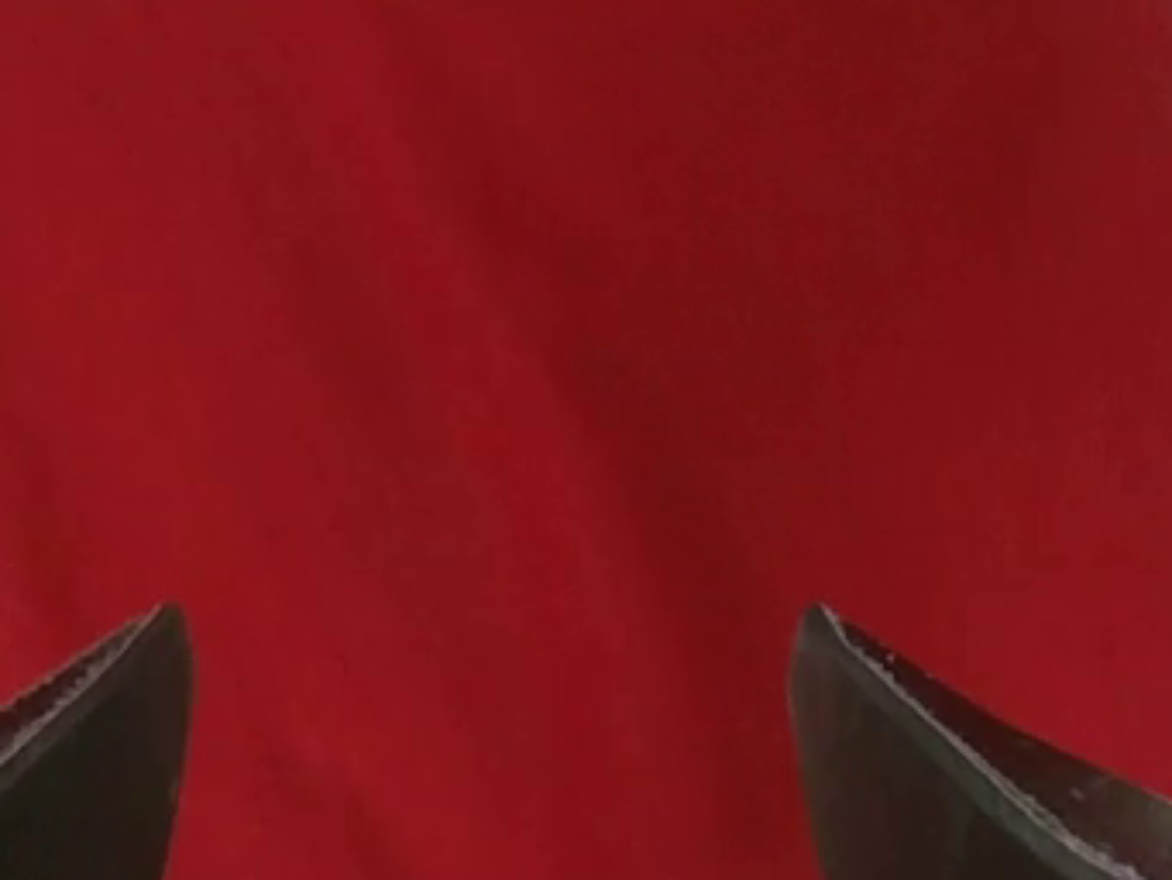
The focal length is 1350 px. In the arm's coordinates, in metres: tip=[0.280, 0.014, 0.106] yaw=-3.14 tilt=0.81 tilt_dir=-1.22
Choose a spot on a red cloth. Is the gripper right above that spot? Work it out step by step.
Red cloth: pixel (489, 166)
Where the gripper would land: (667, 523)
Offset right in the picture ~ -0.032 m
Offset up in the picture ~ 0.062 m
Picture right, in the arm's axes = (cos(yaw), sin(yaw)) = (cos(-3.14), sin(-3.14)) = (-1.000, -0.002)
Picture up, in the arm's axes = (-sin(yaw), cos(yaw)) = (0.002, -1.000)
Move = offset right * picture right + offset up * picture up = -0.032 * (-1.000, -0.002) + 0.062 * (0.002, -1.000) = (0.032, -0.062) m
Target = tip + move = (0.280, 0.014) + (0.032, -0.062) = (0.312, -0.048) m
Length of the move = sqrt(0.032**2 + (-0.062)**2) = 0.070 m
Lined up (within 0.02 m)? 0.070 >= 0.02, so no
